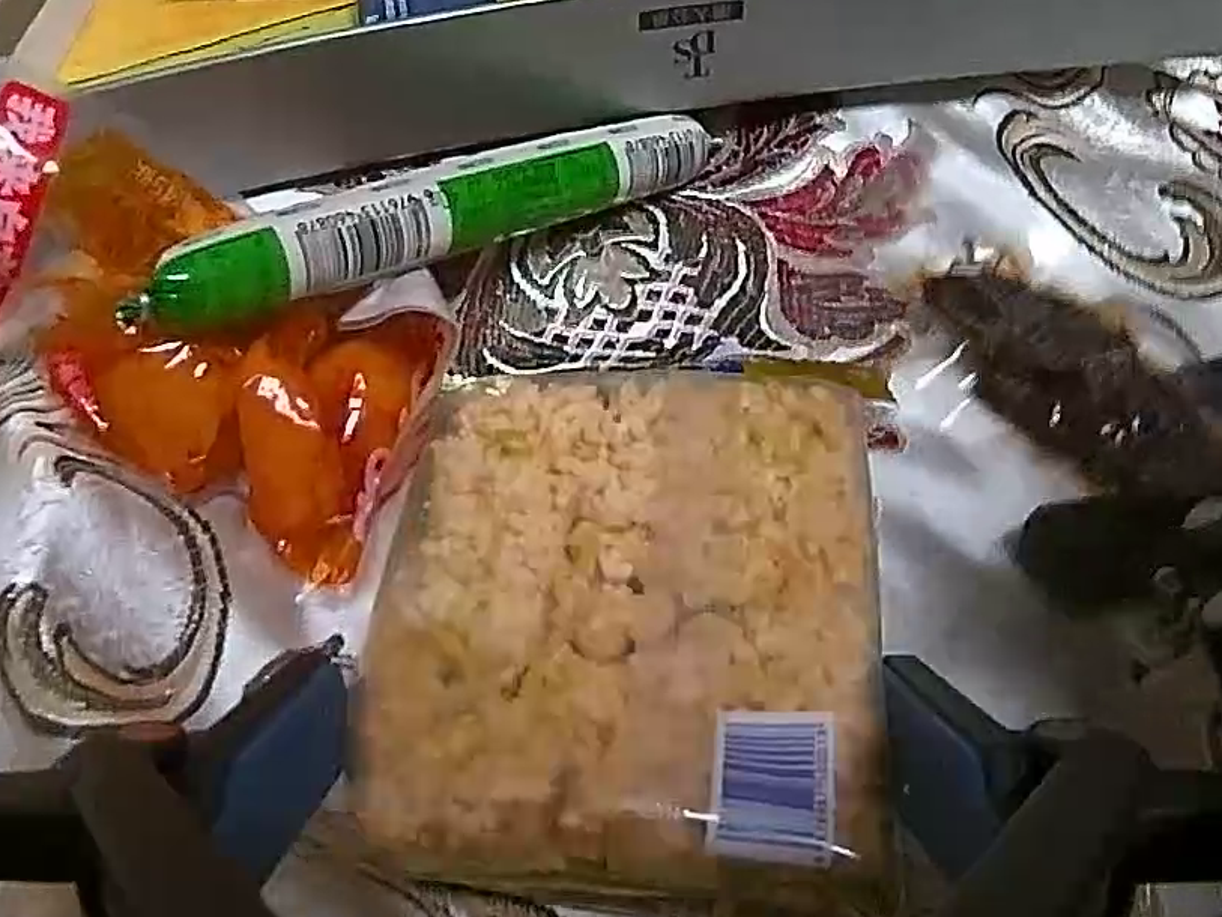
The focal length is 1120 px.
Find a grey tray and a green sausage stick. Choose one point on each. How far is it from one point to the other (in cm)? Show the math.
Grey tray: at (689, 44), depth ≈ 24.1 cm
Green sausage stick: at (433, 232), depth ≈ 20.9 cm
Difference across the image ≈ 7.1 cm
Depth difference = 24.1 − 20.9 = 3.2 cm
Total distance = √(difference across the image² + depth difference²) = √(7.1² + 3.2²) = 7.8 cm
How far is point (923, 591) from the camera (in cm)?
17.5
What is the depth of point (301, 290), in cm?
19.3
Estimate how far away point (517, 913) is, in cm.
13.6
